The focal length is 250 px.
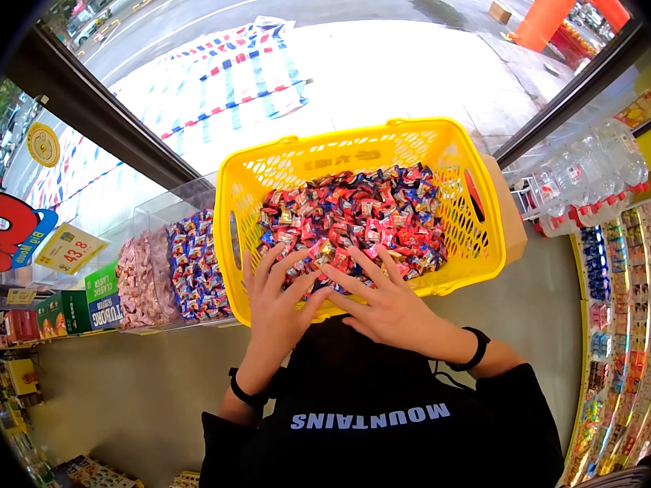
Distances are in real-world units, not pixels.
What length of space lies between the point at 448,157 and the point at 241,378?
0.553 meters

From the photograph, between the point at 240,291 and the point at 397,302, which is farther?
the point at 240,291

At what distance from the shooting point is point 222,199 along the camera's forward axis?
0.405 m

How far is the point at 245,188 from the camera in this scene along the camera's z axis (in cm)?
47.8

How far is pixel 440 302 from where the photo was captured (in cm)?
195.3

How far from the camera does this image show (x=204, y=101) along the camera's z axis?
1.957m

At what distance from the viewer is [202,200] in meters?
0.582

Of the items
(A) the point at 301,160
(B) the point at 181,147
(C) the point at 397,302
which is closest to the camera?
(C) the point at 397,302

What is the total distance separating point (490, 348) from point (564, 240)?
248.8 cm

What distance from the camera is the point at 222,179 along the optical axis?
409 millimetres

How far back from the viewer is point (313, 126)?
1.769 meters

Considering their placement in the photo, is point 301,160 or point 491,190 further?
point 301,160

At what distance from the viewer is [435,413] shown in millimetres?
198

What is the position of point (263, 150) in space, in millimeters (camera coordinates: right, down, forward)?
(-112, -166, 414)

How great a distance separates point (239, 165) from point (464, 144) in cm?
42.3

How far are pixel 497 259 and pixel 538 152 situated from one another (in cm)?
162.9

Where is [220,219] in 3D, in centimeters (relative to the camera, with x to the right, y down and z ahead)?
(-17.8, -4.3, 39.6)

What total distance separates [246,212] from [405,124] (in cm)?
34.6

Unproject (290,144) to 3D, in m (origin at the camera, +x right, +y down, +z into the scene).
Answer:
(-0.062, -0.174, 0.412)

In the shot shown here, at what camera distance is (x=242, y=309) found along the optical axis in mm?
371

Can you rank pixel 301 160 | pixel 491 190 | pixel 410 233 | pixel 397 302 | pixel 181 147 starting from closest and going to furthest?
pixel 397 302 < pixel 491 190 < pixel 301 160 < pixel 410 233 < pixel 181 147

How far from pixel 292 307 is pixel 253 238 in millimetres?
248
